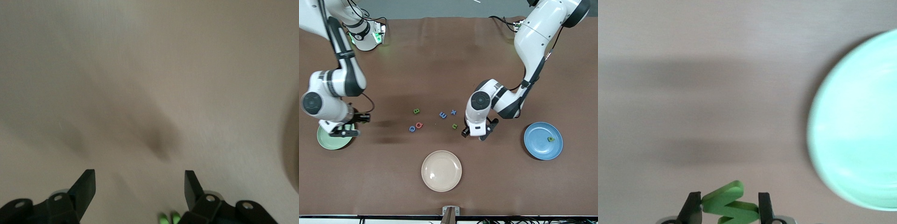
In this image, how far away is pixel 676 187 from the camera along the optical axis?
28.7 centimetres

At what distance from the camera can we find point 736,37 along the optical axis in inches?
9.59

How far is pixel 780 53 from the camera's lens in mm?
247

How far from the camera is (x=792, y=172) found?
0.279 m

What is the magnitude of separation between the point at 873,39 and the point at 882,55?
0.030 m

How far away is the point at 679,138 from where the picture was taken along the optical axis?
27.1 centimetres

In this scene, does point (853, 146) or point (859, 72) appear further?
point (853, 146)

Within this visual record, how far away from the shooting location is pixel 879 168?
270 millimetres

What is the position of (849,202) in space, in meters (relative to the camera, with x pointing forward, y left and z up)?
(0.287, -0.127, -0.113)

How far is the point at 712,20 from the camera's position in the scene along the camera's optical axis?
0.240 metres

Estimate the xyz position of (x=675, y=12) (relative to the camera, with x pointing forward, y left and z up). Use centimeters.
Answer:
(23.8, 7.2, 10.1)

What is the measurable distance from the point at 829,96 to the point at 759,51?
87 mm

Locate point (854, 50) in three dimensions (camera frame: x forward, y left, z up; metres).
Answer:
(0.224, -0.102, 0.058)

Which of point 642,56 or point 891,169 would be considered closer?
point 642,56

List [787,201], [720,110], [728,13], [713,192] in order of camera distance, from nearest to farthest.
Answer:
[713,192]
[728,13]
[720,110]
[787,201]

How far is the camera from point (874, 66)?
244 mm

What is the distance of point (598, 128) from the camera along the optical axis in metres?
0.269

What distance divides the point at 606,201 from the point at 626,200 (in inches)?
1.03

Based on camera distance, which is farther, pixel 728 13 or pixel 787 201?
pixel 787 201

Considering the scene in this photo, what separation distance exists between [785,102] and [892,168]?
0.148 m

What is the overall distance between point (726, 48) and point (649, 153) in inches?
6.05

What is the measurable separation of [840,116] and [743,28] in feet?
0.463

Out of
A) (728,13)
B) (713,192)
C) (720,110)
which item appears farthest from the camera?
(720,110)
